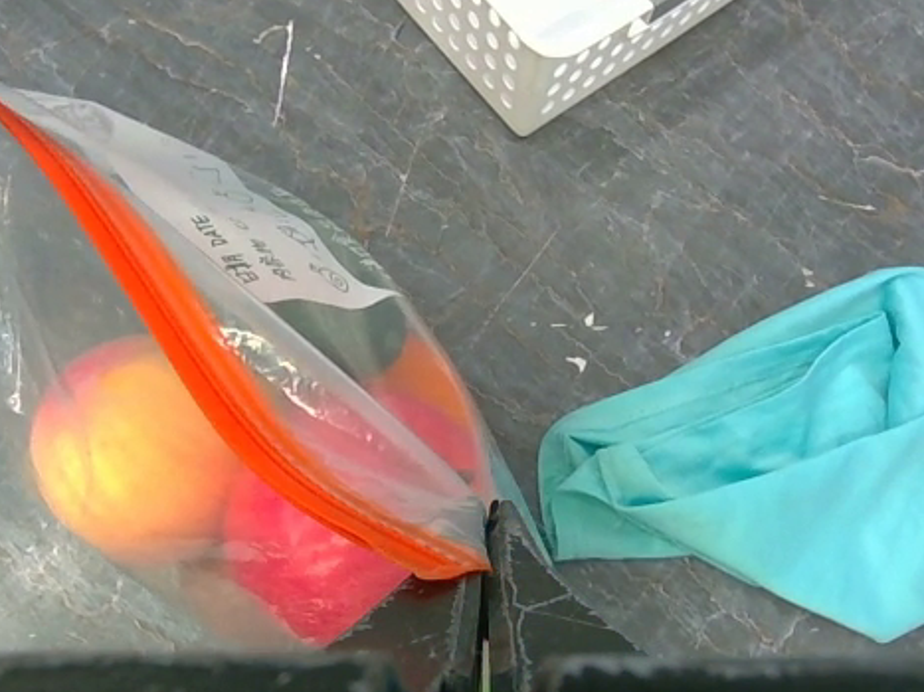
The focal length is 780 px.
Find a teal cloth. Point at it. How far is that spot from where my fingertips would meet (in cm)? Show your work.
Where the fingertips would meet: at (486, 511), depth ≈ 14.9 cm
Teal cloth: at (853, 441), depth ≈ 36.8 cm
Forward = object depth - fingertip depth = 36.8 - 14.9 = 21.9 cm
Right of the fingertips ≈ 17.3 cm
Down from the fingertips ≈ -0.8 cm
Straight-line distance = sqrt(forward^2 + right^2 + down^2) = sqrt(21.9^2 + 17.3^2 + (-0.8)^2) = 27.9 cm
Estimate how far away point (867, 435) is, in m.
0.388
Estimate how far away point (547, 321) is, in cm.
40.6
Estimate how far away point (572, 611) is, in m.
0.093
